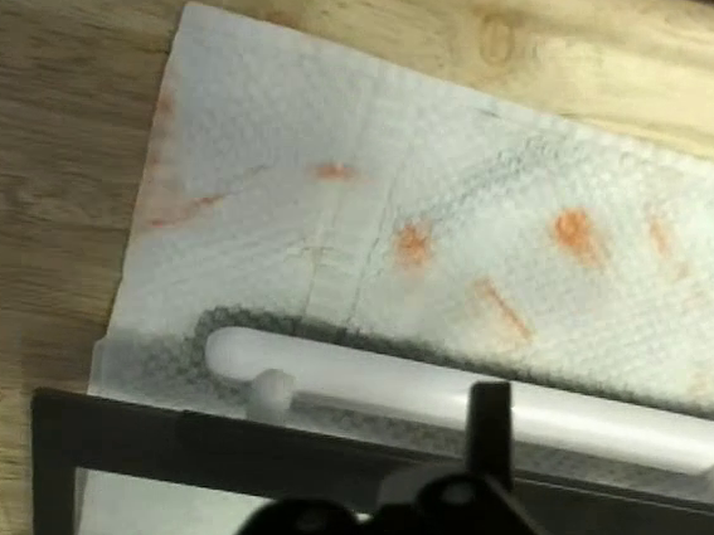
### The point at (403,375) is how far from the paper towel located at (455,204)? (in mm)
59

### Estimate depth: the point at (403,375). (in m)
0.300

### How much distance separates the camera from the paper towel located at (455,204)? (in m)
0.306

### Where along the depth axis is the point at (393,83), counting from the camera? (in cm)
29.6

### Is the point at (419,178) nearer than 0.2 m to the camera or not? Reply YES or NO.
NO

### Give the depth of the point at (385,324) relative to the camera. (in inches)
12.6

